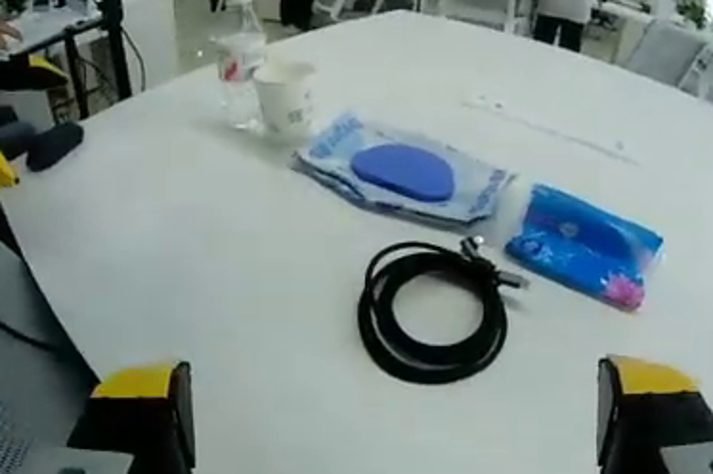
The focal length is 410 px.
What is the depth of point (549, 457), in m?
0.191
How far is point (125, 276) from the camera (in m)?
0.277
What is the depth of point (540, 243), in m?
0.331
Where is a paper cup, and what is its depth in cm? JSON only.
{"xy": [285, 98], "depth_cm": 42.1}
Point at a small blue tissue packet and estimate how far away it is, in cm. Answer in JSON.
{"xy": [589, 241], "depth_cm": 32.8}
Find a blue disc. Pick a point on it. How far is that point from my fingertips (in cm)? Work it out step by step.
Where the fingertips would meet: pixel (427, 357), depth ~ 12.8 cm
Blue disc: pixel (402, 171), depth ~ 41.2 cm
Forward = object depth - fingertip depth = 41.2 - 12.8 = 28.4 cm
Right of the fingertips ~ -0.3 cm
Down from the fingertips ~ -7.8 cm
Distance = sqrt(forward**2 + right**2 + down**2) = sqrt(28.4**2 + (-0.3)**2 + (-7.8)**2) = 29.5 cm
